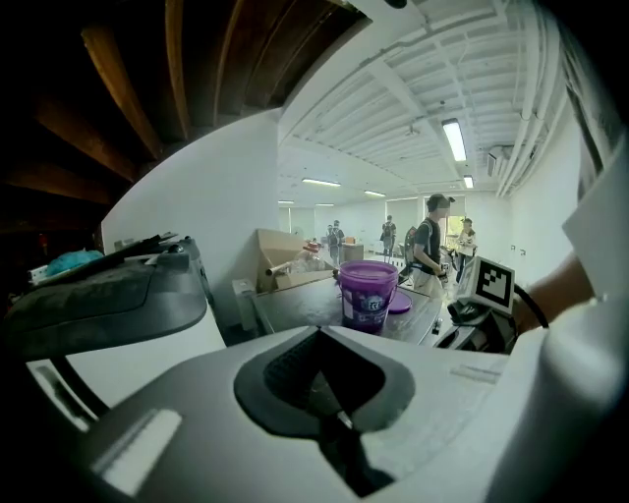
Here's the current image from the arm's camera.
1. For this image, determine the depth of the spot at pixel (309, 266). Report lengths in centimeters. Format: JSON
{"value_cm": 111.4}
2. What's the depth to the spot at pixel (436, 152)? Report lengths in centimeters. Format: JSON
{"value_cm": 201.0}
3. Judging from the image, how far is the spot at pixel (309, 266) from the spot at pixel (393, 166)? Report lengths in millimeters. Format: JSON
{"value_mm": 3538}
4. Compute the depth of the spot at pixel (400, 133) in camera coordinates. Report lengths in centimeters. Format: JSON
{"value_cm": 172.4}
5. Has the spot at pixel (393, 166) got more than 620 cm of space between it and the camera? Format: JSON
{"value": false}
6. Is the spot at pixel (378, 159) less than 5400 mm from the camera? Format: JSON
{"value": true}
